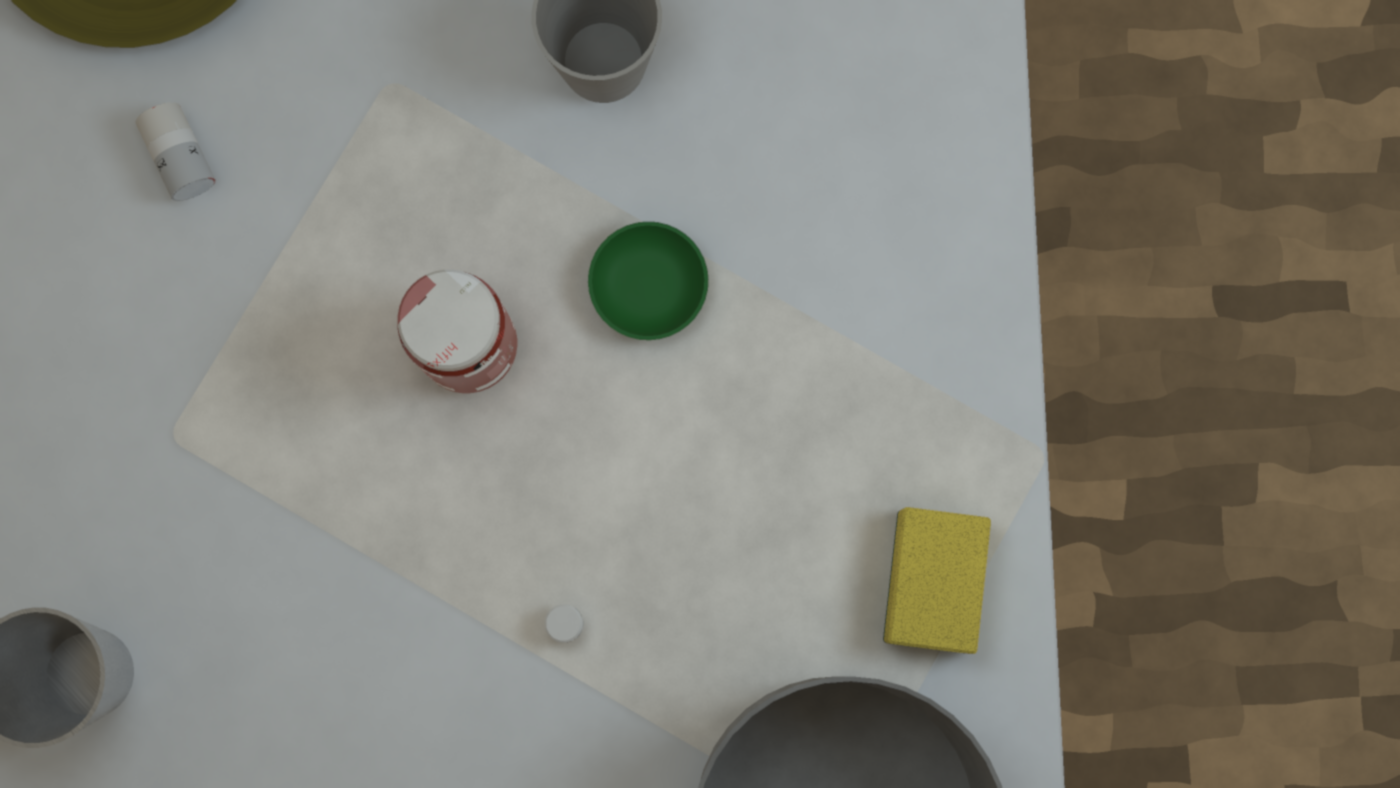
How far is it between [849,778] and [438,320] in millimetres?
417

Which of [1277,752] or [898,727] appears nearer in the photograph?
[898,727]

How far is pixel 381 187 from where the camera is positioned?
1325 millimetres

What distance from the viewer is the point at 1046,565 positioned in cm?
129.6

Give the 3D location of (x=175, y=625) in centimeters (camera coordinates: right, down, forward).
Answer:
(-36.2, 16.0, 128.8)

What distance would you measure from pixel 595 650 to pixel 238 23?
0.516 m

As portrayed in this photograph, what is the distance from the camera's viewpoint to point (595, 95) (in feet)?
4.272

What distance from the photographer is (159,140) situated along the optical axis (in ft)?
4.255

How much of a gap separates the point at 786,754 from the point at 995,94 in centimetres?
49.0

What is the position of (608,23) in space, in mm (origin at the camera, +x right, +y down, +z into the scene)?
(-66, -266, 1338)

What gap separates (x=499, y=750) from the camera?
127.8cm

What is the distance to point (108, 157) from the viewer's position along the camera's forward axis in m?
1.328

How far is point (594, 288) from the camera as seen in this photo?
1299 millimetres

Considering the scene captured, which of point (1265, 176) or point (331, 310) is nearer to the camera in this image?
point (331, 310)

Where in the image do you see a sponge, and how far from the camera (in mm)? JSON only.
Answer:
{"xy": [937, 580], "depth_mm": 1256}

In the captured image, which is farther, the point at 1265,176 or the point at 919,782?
the point at 1265,176

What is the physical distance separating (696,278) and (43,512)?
18.99 inches

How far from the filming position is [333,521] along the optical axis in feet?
4.251
